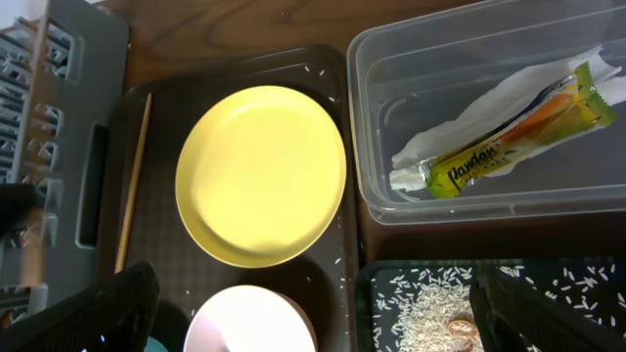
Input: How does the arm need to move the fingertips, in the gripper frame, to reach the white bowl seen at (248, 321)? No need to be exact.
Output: Left 60 mm, then down 184 mm, then forward 147 mm
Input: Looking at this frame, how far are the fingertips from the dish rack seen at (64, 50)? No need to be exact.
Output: Approximately 428 mm
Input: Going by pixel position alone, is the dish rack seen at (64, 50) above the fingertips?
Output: Yes
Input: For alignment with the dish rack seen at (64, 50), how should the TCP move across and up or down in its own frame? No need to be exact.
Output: Left 286 mm, then up 51 mm
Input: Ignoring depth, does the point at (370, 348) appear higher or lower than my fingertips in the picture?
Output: Lower
